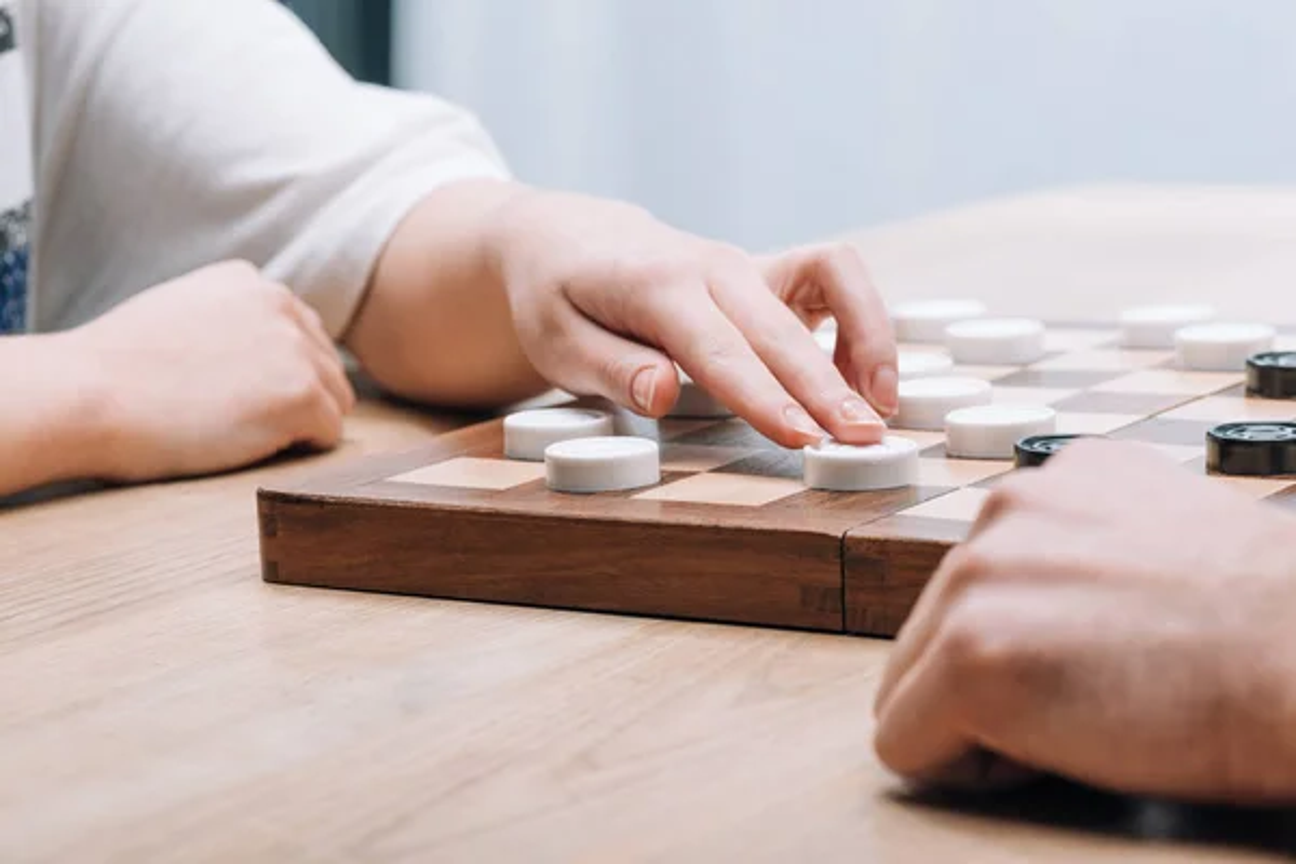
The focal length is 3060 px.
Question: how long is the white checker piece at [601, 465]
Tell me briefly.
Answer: My estimate is 31 millimetres.

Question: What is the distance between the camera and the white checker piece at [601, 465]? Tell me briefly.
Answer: Depth: 824 millimetres.

